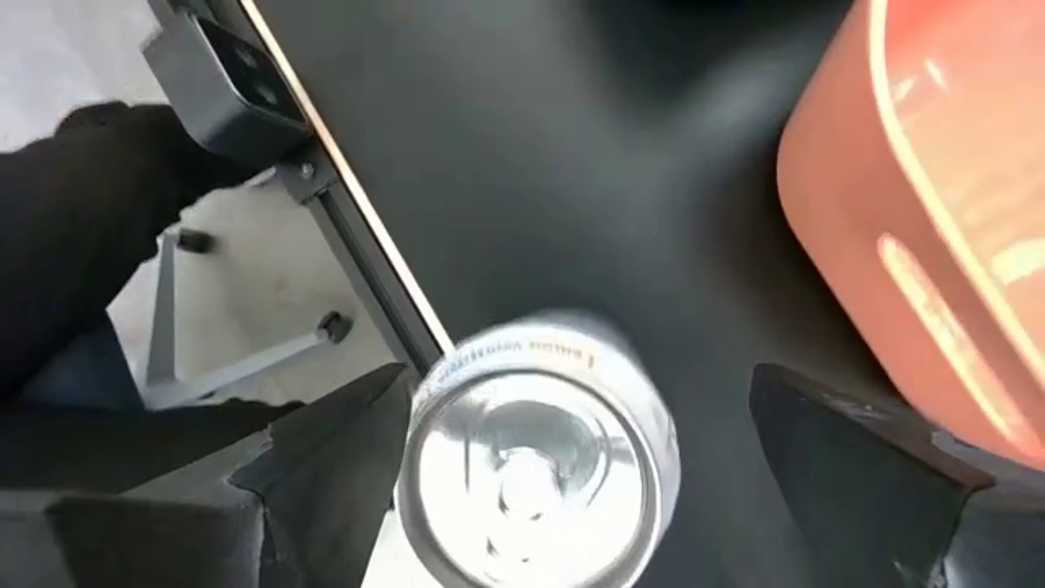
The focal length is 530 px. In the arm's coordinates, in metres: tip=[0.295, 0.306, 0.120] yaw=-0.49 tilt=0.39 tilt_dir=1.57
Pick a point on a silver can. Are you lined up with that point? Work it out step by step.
Silver can: at (531, 466)
Going straight down, the gripper lands at: (580, 387)
Offset right in the picture ≈ -0.007 m
Offset up in the picture ≈ -0.013 m
Picture right, in the arm's axes = (cos(yaw), sin(yaw)) = (cos(-0.49), sin(-0.49)) = (0.882, -0.471)
Picture up, in the arm's axes = (-sin(yaw), cos(yaw)) = (0.471, 0.882)
Move = offset right · picture right + offset up · picture up = -0.007 · (0.882, -0.471) + (-0.013) · (0.471, 0.882) = (-0.012, -0.008) m
New position = tip + move = (0.295, 0.306) + (-0.012, -0.008) = (0.283, 0.298) m
Length of the move = √((-0.012)² + (-0.008)²) = 0.014 m
Lined up (within 0.02 m)? 0.014 < 0.02, so yes
